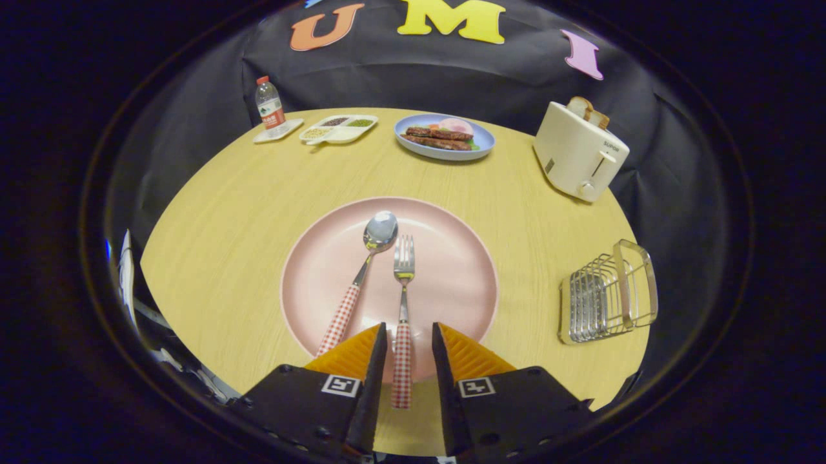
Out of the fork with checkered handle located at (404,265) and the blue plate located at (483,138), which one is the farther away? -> The blue plate
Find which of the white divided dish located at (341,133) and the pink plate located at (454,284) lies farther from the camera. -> The white divided dish
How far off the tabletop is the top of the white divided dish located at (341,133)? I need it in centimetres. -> 2.1 centimeters
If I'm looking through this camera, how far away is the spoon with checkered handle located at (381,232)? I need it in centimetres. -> 22.0 centimeters
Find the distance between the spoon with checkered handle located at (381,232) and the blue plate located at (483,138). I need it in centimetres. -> 33.9 centimeters
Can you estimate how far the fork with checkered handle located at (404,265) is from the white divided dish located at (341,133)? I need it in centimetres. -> 35.4 centimeters
